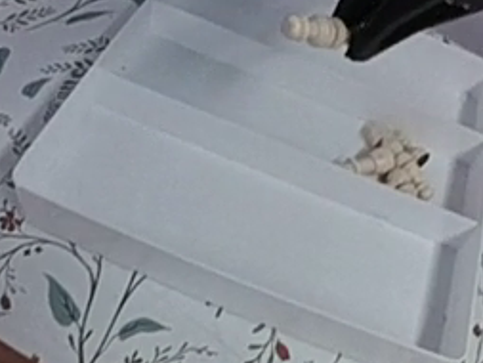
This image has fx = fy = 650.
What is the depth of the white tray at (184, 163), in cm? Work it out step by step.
Physical size ≈ 26.7 cm
Edges: (86, 74), (481, 228)
Apparent size = √((481 - 86)² + (228 - 74)²) = 424 px
Distance = focal length × physical size / apparent size = 650 × 26.7 / 424 = 40.9 cm
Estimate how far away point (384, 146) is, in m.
0.443
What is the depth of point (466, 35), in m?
0.635
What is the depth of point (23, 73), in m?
0.408
